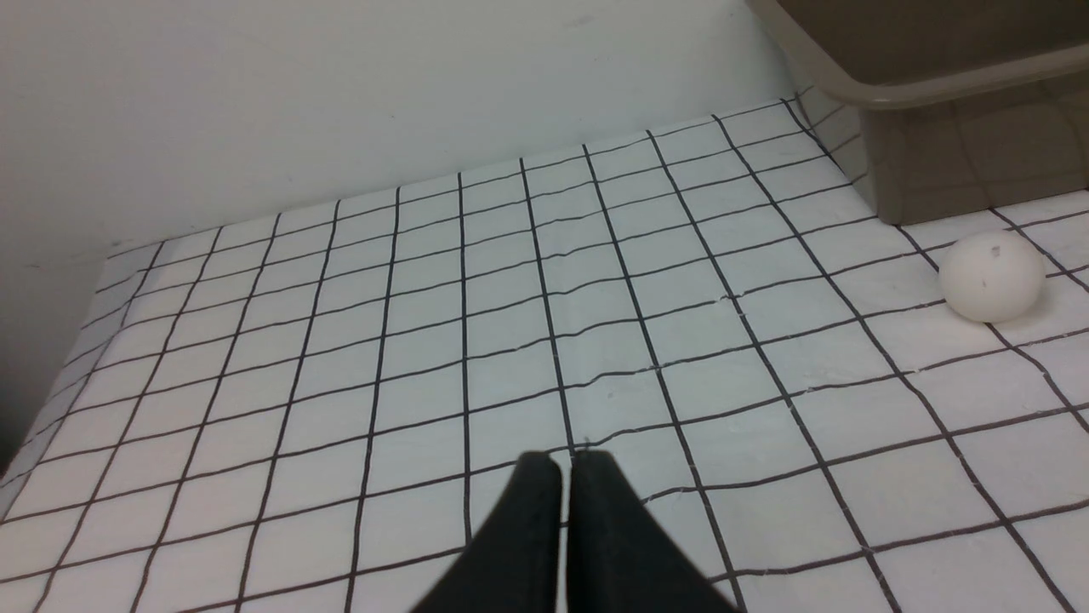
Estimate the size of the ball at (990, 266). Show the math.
Physical size ≈ 4.0 cm
Edge pixels: (984, 232), (1000, 321)
Size in the image = √((1000 − 984)² + (321 − 232)²) = 90 px
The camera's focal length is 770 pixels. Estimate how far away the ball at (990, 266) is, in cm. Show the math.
Distance from the camera = focal length × physical size / size in the image = 770 × 4.0 / 90 = 34.2 cm
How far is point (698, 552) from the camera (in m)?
0.288
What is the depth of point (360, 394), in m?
0.408
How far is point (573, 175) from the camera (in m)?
0.550
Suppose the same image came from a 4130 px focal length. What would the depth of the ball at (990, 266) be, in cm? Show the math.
Distance from the camera = focal length × physical size / size in the image = 4130 × 4.0 / 90 = 183.6 cm
